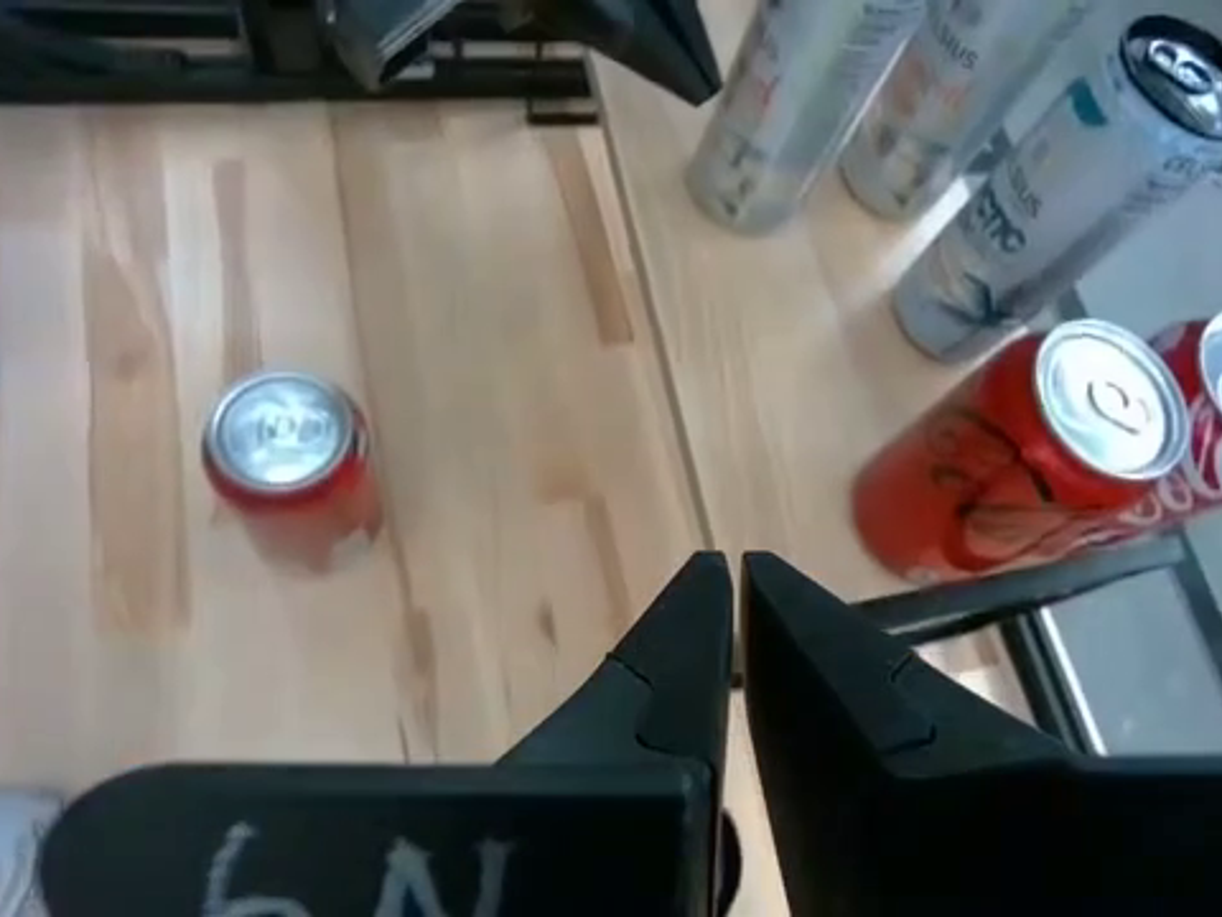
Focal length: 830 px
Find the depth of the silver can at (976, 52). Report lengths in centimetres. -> It's 33.3 centimetres away.
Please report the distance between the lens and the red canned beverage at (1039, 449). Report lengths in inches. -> Estimated at 9.7 inches.
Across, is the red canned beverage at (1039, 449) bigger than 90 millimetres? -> no
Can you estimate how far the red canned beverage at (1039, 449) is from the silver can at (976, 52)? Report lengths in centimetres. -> Close to 18.4 centimetres.
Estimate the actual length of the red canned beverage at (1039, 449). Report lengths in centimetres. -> It measures roughly 12.3 centimetres.
